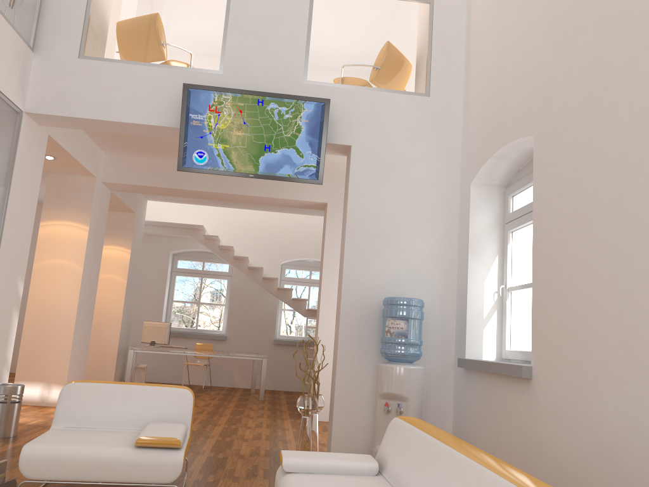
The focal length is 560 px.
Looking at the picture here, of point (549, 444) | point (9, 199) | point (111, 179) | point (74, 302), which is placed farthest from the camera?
point (111, 179)

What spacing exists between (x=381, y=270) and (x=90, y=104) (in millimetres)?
3229

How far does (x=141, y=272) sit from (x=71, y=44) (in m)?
6.62

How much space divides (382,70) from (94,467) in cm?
442

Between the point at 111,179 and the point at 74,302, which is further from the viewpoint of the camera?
the point at 111,179

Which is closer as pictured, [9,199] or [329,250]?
[9,199]

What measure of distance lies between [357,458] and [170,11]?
4673 millimetres

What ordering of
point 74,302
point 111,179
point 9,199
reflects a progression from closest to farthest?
point 9,199, point 74,302, point 111,179

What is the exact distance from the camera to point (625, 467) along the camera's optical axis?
2.70 metres

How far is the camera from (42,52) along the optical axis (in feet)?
17.9

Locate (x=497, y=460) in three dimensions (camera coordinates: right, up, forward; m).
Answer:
(0.66, -0.83, 2.15)

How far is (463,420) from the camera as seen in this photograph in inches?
195

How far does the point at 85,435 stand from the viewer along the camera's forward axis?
3.60 m

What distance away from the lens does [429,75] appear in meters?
5.81

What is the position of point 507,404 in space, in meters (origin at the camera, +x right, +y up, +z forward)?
(1.33, -1.17, 4.07)

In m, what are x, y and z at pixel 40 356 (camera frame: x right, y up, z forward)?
(-3.60, -1.43, 7.12)

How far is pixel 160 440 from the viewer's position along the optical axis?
336 centimetres

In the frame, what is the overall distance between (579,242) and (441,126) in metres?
2.72

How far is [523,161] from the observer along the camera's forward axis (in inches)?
192

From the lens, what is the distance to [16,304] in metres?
5.53

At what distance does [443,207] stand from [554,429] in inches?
104

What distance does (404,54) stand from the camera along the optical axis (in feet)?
19.1

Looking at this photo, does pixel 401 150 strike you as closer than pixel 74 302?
Yes
